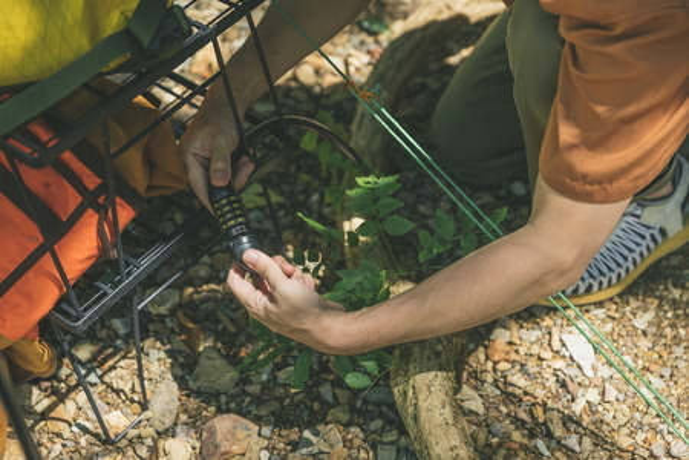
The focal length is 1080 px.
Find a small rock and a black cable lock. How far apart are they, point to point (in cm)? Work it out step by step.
Small rock: pixel (164, 405), depth ≈ 114.6 cm
Black cable lock: pixel (233, 221), depth ≈ 101.6 cm
Gap in the image plane ≈ 21.3 cm
Depth gap = 114.6 − 101.6 = 13.0 cm
Distance = √(gap in the image plane² + depth gap²) = √(21.3² + 13.0²) = 25.0 cm
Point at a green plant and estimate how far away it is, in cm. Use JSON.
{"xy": [366, 273], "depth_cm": 103.4}
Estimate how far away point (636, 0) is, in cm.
82.7
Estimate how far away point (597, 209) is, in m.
0.887
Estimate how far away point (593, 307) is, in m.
1.255
